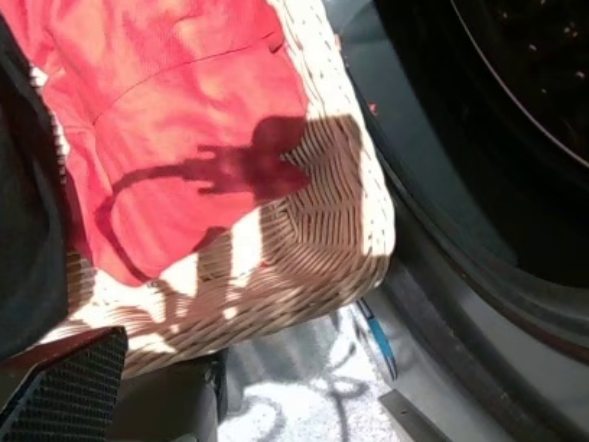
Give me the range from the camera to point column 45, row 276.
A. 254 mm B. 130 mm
A
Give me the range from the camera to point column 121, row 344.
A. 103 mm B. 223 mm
A
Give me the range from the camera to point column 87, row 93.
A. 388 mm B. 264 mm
B
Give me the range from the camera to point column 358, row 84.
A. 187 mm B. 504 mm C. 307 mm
C
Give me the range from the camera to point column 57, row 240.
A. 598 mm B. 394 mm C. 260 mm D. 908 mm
C
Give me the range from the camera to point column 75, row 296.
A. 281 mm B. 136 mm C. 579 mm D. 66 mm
A
